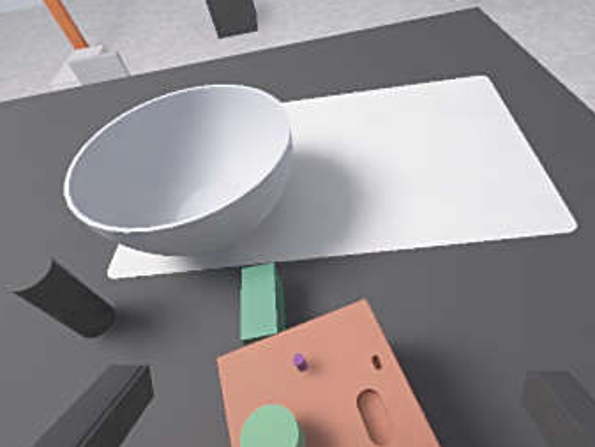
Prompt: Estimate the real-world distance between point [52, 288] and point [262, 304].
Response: 140 millimeters.

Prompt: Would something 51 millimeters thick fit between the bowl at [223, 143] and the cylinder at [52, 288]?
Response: No.

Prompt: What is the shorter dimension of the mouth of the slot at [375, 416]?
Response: 12 millimeters.

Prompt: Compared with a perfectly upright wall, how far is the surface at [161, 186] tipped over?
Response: 46 deg.

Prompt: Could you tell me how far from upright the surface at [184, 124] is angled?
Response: 20 deg.

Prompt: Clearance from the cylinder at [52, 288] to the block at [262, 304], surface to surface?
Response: 116 millimeters.

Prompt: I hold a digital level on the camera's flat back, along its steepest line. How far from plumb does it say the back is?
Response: 47 deg.

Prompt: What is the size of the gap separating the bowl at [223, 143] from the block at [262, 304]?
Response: 25 millimeters.

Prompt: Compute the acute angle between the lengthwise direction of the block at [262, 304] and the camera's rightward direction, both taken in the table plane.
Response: 85 deg.

